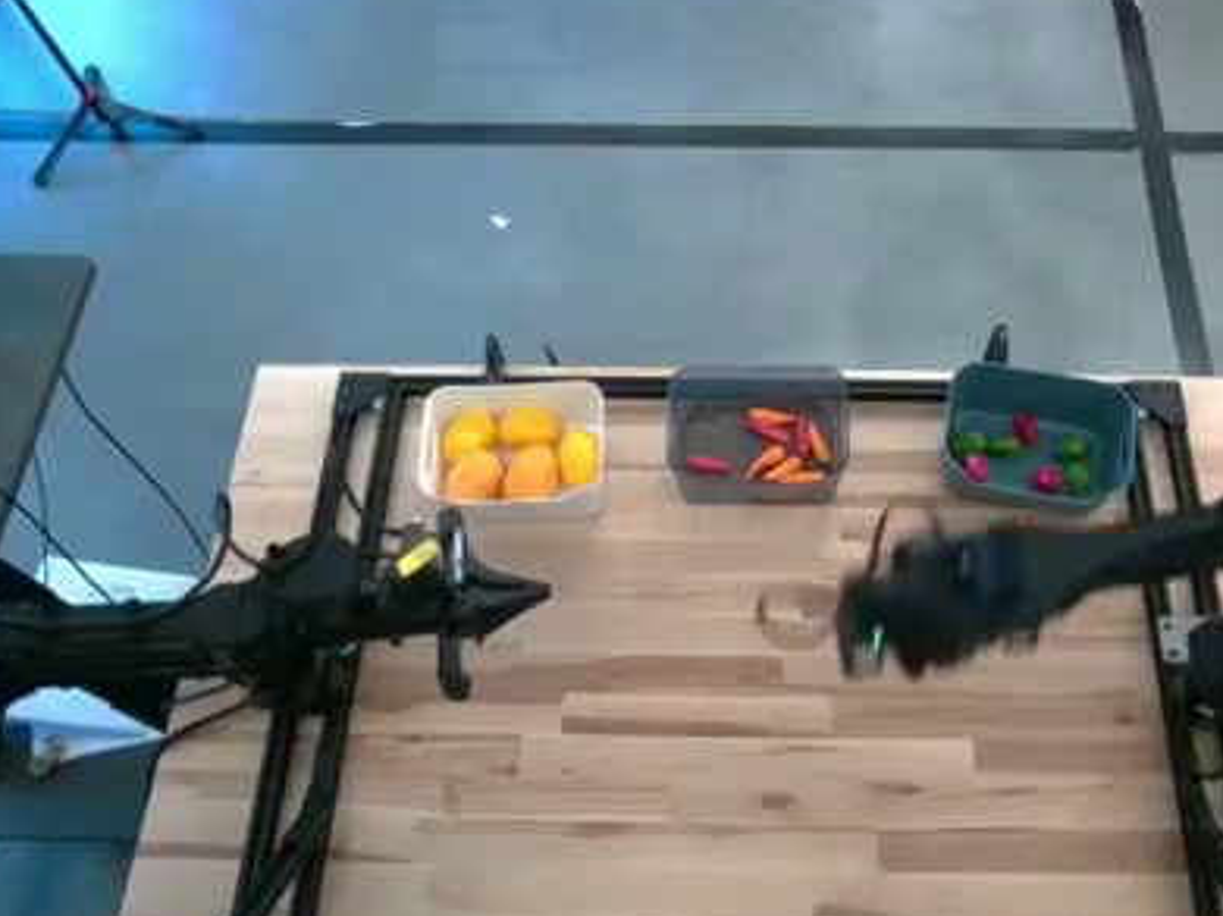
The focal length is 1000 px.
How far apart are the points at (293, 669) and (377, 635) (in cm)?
9.7
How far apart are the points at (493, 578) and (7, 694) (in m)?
0.418
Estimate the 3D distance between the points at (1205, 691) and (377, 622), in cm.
74.7
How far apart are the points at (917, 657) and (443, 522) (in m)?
0.449
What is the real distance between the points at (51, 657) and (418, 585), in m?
0.305
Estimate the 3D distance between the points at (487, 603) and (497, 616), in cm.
2.7
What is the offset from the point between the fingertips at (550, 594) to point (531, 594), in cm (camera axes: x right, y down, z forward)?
-1.5, -0.1, -1.2
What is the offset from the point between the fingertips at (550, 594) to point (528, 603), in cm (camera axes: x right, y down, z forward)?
-1.8, 0.8, -0.9
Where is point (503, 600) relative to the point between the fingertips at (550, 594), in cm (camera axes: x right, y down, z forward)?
-3.8, 0.5, -2.4
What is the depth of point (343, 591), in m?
0.813
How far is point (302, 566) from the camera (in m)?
0.803
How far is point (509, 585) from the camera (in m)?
0.912
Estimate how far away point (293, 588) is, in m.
0.794
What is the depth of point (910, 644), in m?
0.774
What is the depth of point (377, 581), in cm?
88.5
